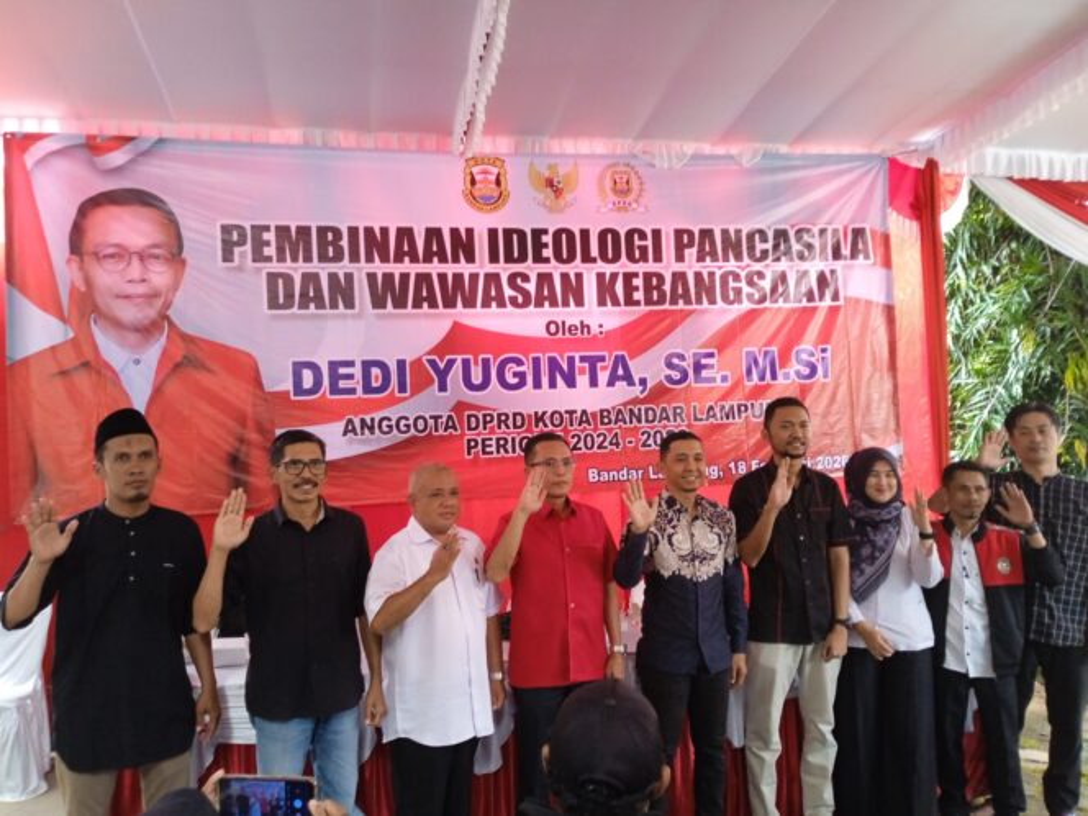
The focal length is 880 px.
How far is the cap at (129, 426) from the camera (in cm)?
271.0
